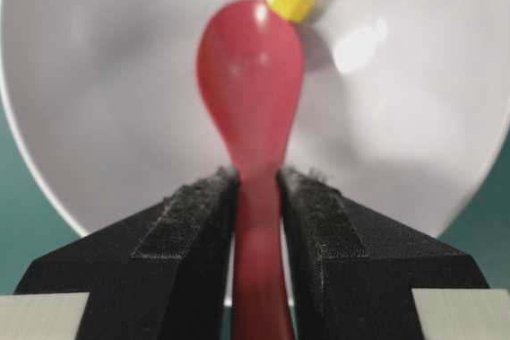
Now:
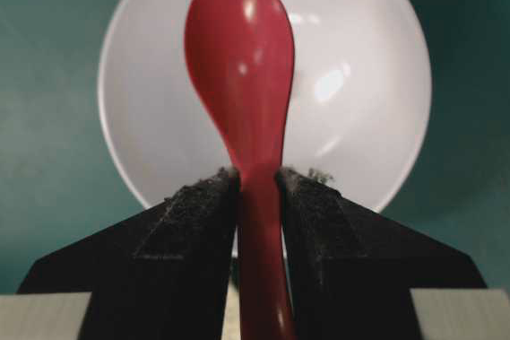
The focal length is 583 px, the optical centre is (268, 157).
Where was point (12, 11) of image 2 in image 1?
out of view
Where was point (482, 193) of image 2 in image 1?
out of view
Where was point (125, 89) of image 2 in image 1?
[49, 11]
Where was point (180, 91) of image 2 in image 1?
[137, 27]
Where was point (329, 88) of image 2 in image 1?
[354, 52]
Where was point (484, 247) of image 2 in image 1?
out of view
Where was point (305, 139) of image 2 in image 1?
[310, 121]
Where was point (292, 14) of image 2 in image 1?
out of view
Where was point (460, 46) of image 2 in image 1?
out of view
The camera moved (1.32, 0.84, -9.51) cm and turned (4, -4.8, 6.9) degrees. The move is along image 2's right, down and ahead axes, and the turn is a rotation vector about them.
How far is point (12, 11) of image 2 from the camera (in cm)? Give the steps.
Same point in image 1: out of view, so can't triangulate
Depth by eye ≈ 34.6 cm
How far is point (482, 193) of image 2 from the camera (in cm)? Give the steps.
Same point in image 1: out of view, so can't triangulate
Depth by eye ≈ 30.6 cm
